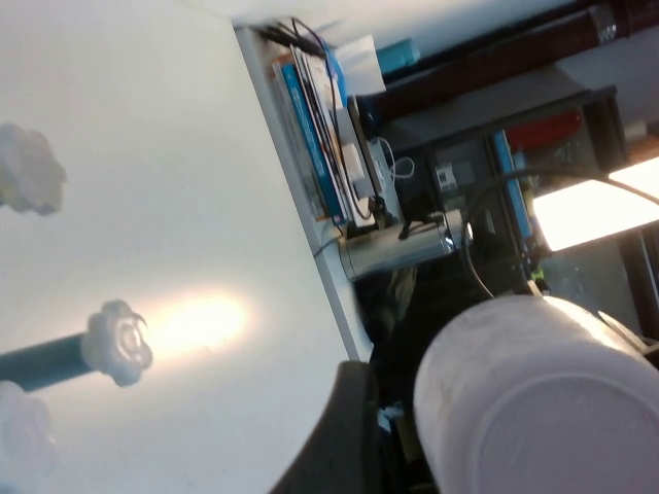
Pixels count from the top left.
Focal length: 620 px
Operator: I'd like the distance from the camera to the spot at x=305, y=152.
Robot: 101.0cm
Operator: For this image, is the spot at x=16, y=82 less than 29cm away from the camera? (yes/no)
Robot: no
Operator: Tell me how far into the scene the spot at x=298, y=376 sits, measured from the camera.
Robot: 79.9cm
Operator: Is it the spot at x=428, y=79 or the spot at x=304, y=323 that's farther from the camera?
Robot: the spot at x=428, y=79
Operator: Does the spot at x=276, y=139 appear closer to the camera than the spot at x=74, y=323 in this picture? (yes/no)
Robot: no
Operator: What's the 3D distance the spot at x=298, y=376 to the spot at x=428, y=79?
Robot: 208.2cm
